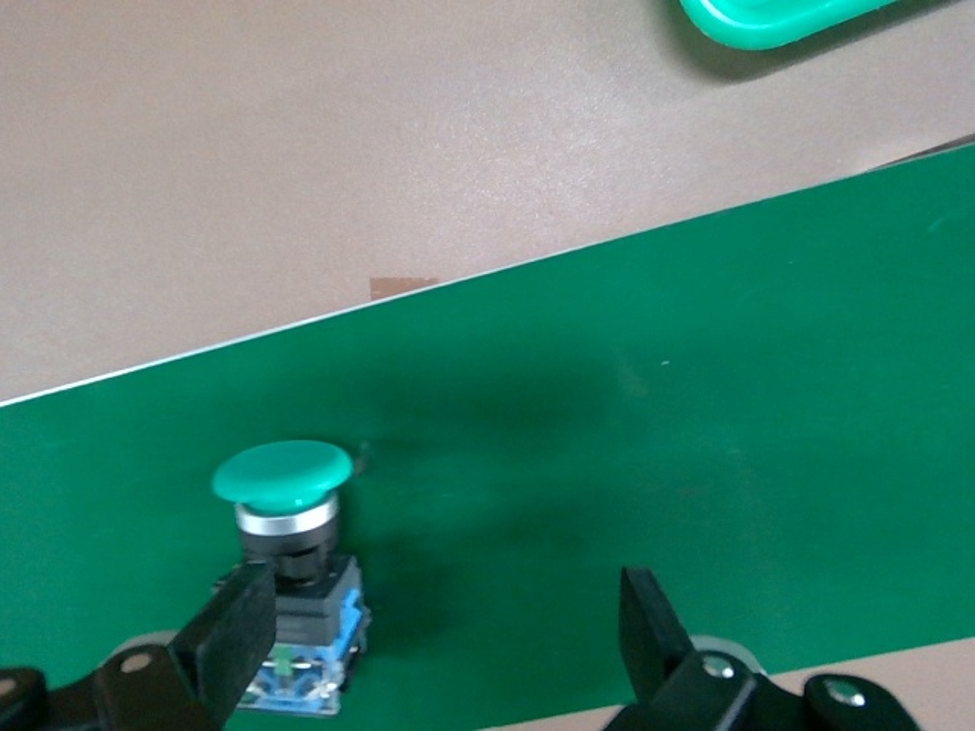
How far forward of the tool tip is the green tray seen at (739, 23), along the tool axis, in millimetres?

59

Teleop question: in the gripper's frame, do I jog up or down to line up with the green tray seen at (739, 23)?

up

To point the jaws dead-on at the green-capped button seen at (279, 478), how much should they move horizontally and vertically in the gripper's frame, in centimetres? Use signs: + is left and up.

[+5.0, +2.7]

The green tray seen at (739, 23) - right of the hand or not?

yes

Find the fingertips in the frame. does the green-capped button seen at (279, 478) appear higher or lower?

higher

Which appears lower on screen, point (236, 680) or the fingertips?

point (236, 680)

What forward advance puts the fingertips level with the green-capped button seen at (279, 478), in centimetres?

0.8

